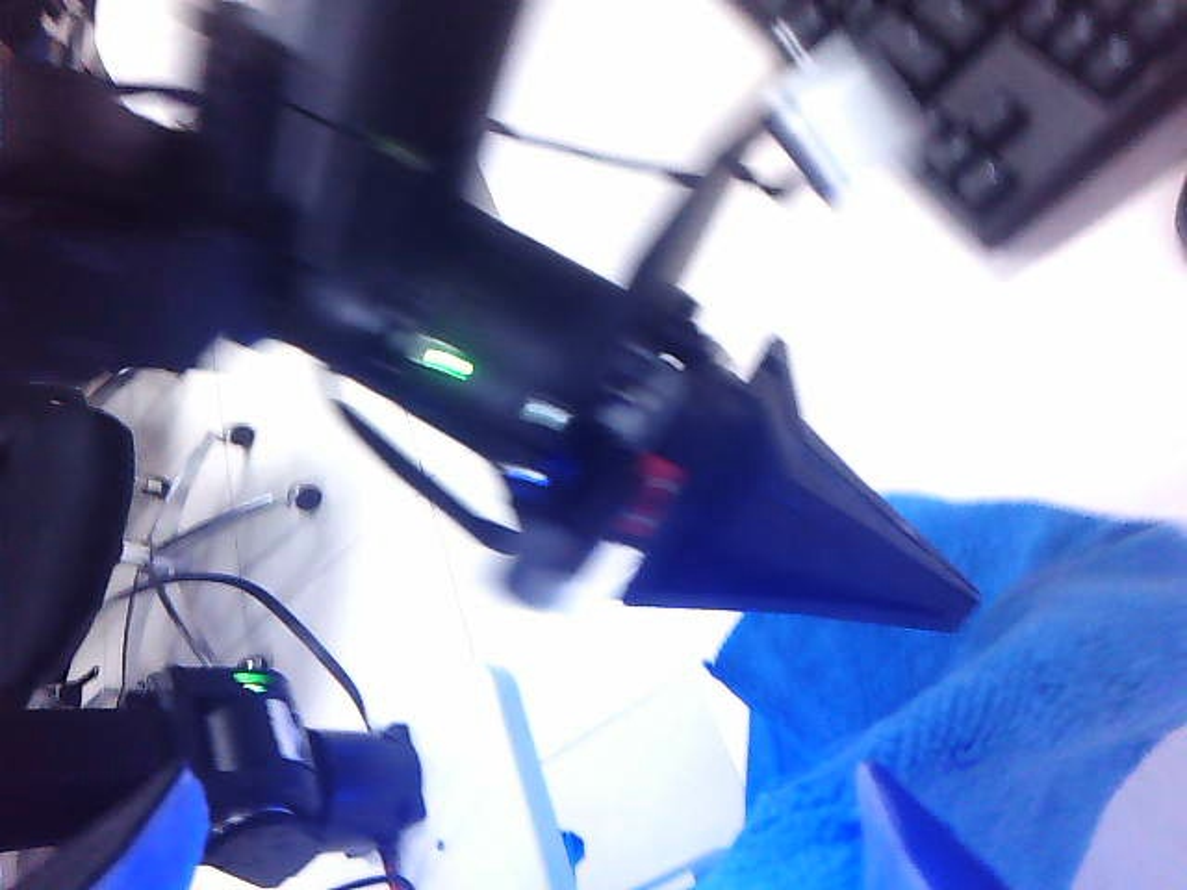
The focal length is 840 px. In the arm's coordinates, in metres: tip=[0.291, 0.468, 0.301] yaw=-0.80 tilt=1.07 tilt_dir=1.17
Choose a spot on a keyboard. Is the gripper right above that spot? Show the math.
Keyboard: pixel (983, 93)
Where the gripper would land: (1021, 794)
Gap right in the image ~ 0.034 m (measured parallel to the ground, though from here the point appears left of the landing spot)
Gap up in the image ~ 0.261 m
Image right, in the arm's axes = (cos(yaw), sin(yaw)) = (cos(-0.80), sin(-0.80)) = (0.697, -0.717)
Image up, in the arm's axes = (-sin(yaw), cos(yaw)) = (0.717, 0.697)
Move = gap right * image right + gap up * image up = 0.034 * (0.697, -0.717) + 0.261 * (0.717, 0.697) = (0.211, 0.158) m
Target = tip + move = (0.291, 0.468) + (0.211, 0.158) = (0.502, 0.626) m
Distance to move = sqrt(0.211**2 + 0.158**2) = 0.264 m
Lined up (within 0.02 m)? 0.264 >= 0.02, so no
